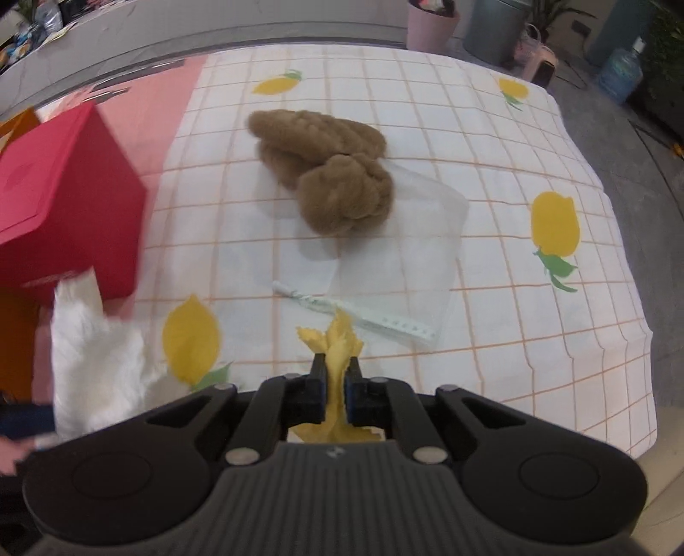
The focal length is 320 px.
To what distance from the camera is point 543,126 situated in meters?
0.326

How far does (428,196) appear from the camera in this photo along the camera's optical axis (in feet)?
0.870

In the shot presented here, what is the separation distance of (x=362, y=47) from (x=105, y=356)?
1.495ft

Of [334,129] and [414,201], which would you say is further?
[414,201]

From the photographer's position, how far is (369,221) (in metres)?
0.231

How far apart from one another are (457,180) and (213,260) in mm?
228

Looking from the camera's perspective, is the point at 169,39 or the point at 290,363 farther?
the point at 169,39

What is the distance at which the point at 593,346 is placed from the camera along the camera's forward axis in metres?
0.225

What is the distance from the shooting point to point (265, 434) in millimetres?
62

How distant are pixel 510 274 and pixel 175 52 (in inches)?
60.21

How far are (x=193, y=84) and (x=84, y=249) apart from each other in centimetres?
27.9

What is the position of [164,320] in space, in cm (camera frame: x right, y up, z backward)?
(-13.1, -2.5, -21.4)

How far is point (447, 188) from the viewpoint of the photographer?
0.270 metres

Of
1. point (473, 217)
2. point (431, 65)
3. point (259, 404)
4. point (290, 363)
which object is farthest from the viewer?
point (431, 65)

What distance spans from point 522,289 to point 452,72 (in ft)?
1.017

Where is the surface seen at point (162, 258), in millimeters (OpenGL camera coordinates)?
(-144, 24, -232)

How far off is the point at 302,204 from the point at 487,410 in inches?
6.77

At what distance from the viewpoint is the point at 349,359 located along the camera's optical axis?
0.132 m

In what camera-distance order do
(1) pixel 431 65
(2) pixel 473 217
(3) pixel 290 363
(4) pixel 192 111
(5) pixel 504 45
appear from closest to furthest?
(3) pixel 290 363, (2) pixel 473 217, (4) pixel 192 111, (1) pixel 431 65, (5) pixel 504 45

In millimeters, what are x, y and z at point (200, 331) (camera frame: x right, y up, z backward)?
(-100, -31, -213)

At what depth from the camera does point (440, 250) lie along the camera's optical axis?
24.8 cm

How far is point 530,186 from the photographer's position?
0.282 m
